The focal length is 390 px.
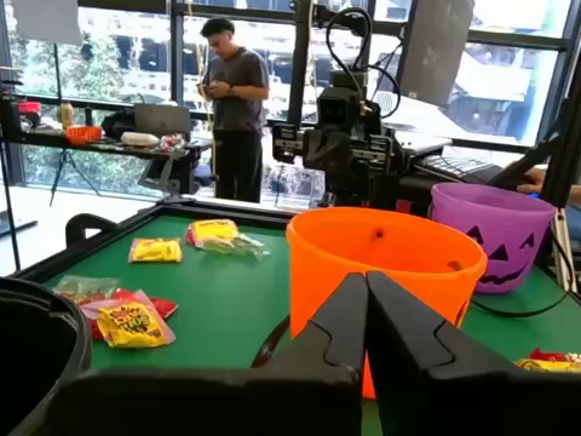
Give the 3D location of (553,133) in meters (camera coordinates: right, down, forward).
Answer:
(0.454, -0.146, 0.646)

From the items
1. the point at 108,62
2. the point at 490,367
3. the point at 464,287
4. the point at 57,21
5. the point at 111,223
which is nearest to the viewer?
the point at 490,367

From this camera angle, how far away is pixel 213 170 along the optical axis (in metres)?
2.936

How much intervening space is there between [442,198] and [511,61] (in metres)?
3.163

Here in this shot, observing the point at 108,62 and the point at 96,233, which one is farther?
the point at 108,62

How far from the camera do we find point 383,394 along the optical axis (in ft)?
0.262

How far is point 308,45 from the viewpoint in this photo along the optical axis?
3.702 feet

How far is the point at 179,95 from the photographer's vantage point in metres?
3.393

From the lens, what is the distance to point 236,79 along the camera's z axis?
2.621 metres

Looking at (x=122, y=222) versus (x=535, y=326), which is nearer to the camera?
(x=535, y=326)

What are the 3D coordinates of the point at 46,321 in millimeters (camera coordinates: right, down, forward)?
(-129, 55, 213)

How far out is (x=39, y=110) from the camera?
251.6 cm

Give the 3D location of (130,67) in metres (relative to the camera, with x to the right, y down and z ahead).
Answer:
(-1.336, -1.260, 3.352)

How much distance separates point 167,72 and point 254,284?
3.248 metres

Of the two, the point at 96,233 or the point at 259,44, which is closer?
the point at 96,233

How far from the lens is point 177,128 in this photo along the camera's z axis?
233.8 centimetres

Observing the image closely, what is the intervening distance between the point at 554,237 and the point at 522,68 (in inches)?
119.38

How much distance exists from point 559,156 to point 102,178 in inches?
148.54

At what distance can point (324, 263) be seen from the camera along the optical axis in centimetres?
29.5

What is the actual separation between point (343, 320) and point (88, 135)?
7.716 ft

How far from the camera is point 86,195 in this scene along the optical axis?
12.297 ft

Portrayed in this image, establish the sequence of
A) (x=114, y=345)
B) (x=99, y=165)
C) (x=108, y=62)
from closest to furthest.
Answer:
(x=114, y=345) < (x=108, y=62) < (x=99, y=165)

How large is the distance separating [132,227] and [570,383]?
72.5cm
